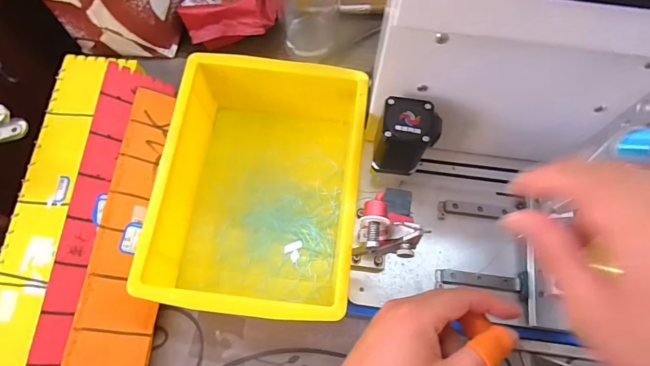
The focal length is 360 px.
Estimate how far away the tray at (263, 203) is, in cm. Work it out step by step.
Edges: (270, 58), (240, 316)
True size ≈ 25.9 cm
Apparent size = √((270 - 240)² + (316 - 58)²) = 260 px
Depth = focal length · true size / apparent size = 360 · 25.9 / 260 = 35.9 cm
